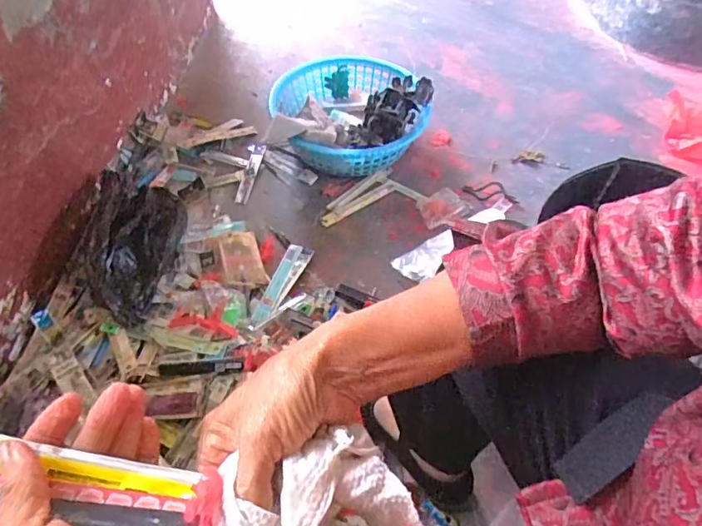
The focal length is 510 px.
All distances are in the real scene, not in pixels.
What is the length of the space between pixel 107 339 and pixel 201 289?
0.535 ft

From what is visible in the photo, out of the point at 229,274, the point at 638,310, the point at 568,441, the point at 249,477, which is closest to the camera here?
the point at 249,477

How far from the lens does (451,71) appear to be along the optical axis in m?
1.33

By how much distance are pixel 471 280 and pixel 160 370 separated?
58.1 cm

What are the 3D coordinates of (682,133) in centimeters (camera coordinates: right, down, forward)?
(74.4, -29.0, 115.4)

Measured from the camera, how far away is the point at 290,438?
0.27 m

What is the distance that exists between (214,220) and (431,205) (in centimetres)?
42.6

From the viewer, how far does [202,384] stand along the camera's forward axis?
731mm

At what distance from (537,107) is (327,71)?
523 millimetres

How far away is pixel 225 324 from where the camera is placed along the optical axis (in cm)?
82.1

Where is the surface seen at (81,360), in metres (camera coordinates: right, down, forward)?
(-0.403, 0.146, 0.768)

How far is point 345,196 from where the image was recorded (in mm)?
1037

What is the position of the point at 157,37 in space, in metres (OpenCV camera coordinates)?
(-0.439, -0.512, 1.166)

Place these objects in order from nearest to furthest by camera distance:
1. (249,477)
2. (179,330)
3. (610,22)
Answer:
(249,477) → (179,330) → (610,22)

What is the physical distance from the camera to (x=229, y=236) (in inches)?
38.56

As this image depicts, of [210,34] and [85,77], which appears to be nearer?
[85,77]

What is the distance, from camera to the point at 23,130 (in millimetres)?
782

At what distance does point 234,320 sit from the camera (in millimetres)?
828

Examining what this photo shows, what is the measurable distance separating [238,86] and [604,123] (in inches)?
35.25

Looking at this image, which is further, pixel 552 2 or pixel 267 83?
pixel 552 2

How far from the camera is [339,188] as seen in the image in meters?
1.05

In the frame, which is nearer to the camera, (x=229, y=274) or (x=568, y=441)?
(x=568, y=441)

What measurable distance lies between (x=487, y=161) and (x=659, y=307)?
0.89 metres
